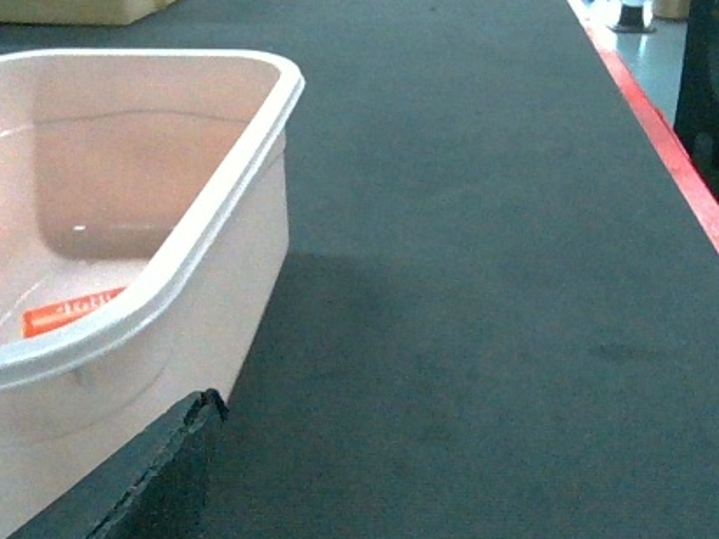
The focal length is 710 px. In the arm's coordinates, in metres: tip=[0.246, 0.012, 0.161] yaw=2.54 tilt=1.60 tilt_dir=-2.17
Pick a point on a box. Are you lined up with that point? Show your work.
Box: pixel (76, 431)
Spot straight below the gripper: below the image
Error right in the image: about -0.140 m
Error up in the image: about 0.110 m
Image right, in the arm's axes = (cos(yaw), sin(yaw)) = (cos(2.54), sin(2.54)) = (-0.824, 0.566)
Image up, in the arm's axes = (-sin(yaw), cos(yaw)) = (-0.566, -0.824)
Move = error right * image right + error up * image up = -0.140 * (-0.824, 0.566) + 0.110 * (-0.566, -0.824) = (0.053, -0.170) m
New position = tip + move = (0.246, 0.012) + (0.053, -0.170) = (0.299, -0.158) m
Length of the move = sqrt(0.053^2 + (-0.170)^2) = 0.178 m
Lined up (within 0.02 m)? 0.178 >= 0.02, so no
